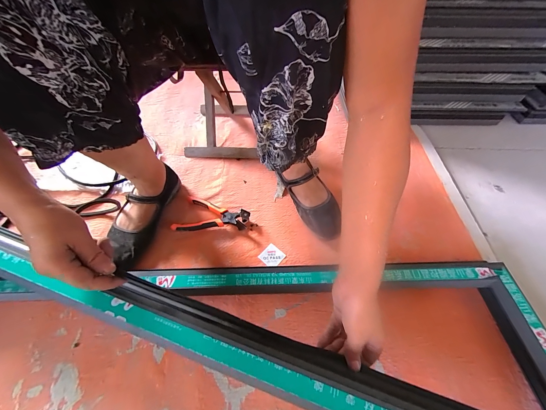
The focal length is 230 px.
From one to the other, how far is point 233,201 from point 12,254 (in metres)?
0.38

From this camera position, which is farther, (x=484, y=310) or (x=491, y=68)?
(x=491, y=68)

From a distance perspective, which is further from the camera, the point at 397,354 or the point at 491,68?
the point at 491,68

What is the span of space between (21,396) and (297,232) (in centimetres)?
52.4

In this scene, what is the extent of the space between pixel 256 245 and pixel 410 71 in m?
0.40

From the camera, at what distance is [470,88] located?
0.68m

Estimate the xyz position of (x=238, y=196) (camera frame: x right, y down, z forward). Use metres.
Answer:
(-0.086, -0.022, 0.587)

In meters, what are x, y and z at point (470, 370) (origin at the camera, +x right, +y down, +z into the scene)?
(0.322, 0.269, 0.381)

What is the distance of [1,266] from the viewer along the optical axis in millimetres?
337

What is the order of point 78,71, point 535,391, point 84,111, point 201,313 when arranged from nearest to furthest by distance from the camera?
point 78,71
point 84,111
point 201,313
point 535,391

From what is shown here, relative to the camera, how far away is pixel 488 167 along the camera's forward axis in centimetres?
68.2

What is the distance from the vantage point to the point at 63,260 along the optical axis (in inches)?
10.63

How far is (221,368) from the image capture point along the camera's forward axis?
0.29 meters

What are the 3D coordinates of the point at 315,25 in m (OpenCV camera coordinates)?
(0.033, -0.139, 0.181)

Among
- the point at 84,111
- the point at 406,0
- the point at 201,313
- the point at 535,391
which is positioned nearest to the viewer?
the point at 406,0

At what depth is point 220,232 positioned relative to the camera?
53.5 centimetres

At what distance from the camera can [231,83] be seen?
0.94 meters

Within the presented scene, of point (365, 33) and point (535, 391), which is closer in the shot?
point (365, 33)

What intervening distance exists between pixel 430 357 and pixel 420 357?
0.057ft

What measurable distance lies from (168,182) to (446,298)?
24.91 inches

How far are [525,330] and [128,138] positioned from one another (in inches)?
26.44

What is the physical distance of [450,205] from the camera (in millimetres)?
573

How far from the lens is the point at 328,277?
0.40 metres
